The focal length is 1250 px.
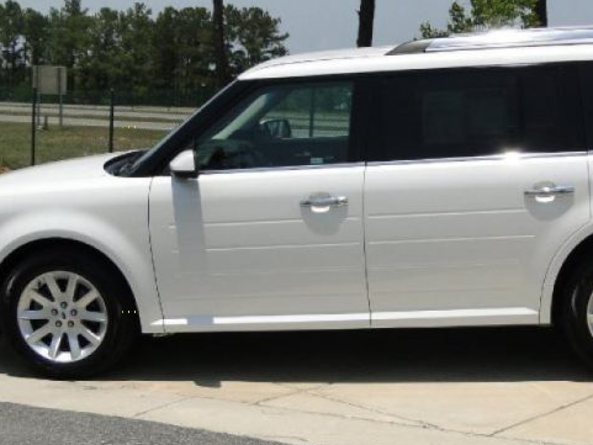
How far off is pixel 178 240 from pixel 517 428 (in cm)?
226

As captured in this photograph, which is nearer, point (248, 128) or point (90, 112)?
point (248, 128)

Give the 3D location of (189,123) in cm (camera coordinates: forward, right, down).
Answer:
(740, -63, -58)

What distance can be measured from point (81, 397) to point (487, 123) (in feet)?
9.08

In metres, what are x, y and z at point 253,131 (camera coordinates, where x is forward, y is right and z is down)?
(7.32, -0.25, -0.53)

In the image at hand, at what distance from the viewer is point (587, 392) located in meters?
6.91

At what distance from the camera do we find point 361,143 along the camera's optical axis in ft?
23.7

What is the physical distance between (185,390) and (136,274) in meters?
0.73

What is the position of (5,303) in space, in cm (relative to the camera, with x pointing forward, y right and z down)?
(749, -172, 48)

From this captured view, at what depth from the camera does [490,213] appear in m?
7.00

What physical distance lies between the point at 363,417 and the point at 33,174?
9.02ft

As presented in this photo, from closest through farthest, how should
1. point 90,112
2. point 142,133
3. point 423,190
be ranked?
point 423,190 → point 142,133 → point 90,112

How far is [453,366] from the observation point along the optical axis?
762cm

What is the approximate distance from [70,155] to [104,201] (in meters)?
19.7

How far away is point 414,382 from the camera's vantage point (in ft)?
23.9

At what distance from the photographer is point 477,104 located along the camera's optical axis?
7.12 meters

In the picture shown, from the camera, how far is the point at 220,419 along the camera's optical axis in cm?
654

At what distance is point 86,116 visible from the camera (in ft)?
119

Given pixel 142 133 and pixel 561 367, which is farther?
pixel 142 133

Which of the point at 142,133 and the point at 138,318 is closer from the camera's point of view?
the point at 138,318

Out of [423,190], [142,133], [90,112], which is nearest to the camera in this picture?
[423,190]

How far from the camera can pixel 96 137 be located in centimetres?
3262

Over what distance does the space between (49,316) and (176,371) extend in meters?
0.84
